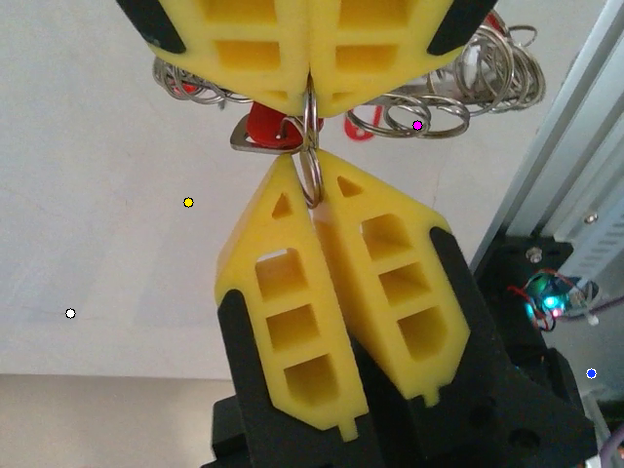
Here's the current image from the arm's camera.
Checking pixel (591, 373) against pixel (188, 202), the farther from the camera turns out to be pixel (591, 373).
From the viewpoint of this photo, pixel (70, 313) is 17.3 inches away.
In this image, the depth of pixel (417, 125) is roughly 9.6 inches.
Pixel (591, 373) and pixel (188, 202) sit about 23.9 inches from each other.
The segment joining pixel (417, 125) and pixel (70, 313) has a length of 16.9 inches.
